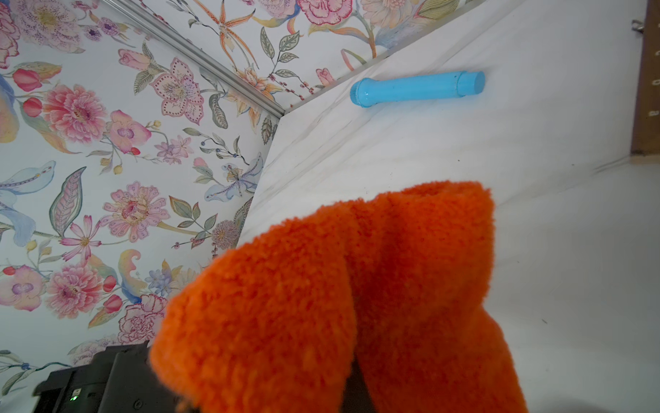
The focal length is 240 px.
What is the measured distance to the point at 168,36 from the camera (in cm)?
66.1

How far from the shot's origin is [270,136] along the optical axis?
2.950 ft

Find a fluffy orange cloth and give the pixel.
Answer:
[332,313]

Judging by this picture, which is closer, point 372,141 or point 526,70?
point 526,70

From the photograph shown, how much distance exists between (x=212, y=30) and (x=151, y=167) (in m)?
0.395

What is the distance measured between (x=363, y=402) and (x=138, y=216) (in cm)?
80.7

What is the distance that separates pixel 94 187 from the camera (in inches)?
23.30

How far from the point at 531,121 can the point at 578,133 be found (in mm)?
41

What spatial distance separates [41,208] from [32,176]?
0.236 feet

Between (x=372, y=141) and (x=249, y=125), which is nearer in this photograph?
(x=372, y=141)

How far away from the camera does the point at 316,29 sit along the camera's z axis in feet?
1.779

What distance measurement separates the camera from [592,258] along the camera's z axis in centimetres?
20.5

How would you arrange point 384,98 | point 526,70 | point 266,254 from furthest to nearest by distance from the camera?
point 384,98 → point 526,70 → point 266,254

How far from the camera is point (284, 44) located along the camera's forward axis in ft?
1.983

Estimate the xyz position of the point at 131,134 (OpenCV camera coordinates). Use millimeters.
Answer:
(-551, -187, 636)

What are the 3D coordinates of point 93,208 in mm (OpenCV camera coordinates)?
(-615, 5, 592)

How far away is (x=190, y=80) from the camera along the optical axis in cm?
72.2

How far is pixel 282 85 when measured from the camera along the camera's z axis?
762 mm
